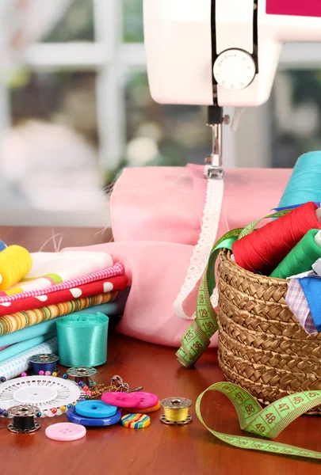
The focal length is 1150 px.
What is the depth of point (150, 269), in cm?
104.3
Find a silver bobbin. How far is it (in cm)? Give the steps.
Location: (23, 413)
Opposite edges: (18, 433), (28, 404)
Span in pixels = √((28 - 18)² + (433 - 404)²) = 31 px
Real span ≈ 2.2 cm
Distance from the camera = focal length · real span / span in pixels = 1150 · 2.2 / 31 = 81.6 cm
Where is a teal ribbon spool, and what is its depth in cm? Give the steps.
Location: (82, 340)
Opposite edges: (72, 366), (98, 312)
Span in pixels = √((98 - 72)² + (366 - 312)²) = 60 px
Real span ≈ 4.9 cm
Distance from the camera = focal length · real span / span in pixels = 1150 · 4.9 / 60 = 93.9 cm
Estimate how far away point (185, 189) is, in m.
1.14
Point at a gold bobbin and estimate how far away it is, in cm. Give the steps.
Location: (176, 411)
Opposite edges: (164, 411), (188, 411)
Span in pixels = 188 - 164 = 24 px
Real span ≈ 1.7 cm
Distance from the camera = focal length · real span / span in pixels = 1150 · 1.7 / 24 = 81.5 cm
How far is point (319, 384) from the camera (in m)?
0.86
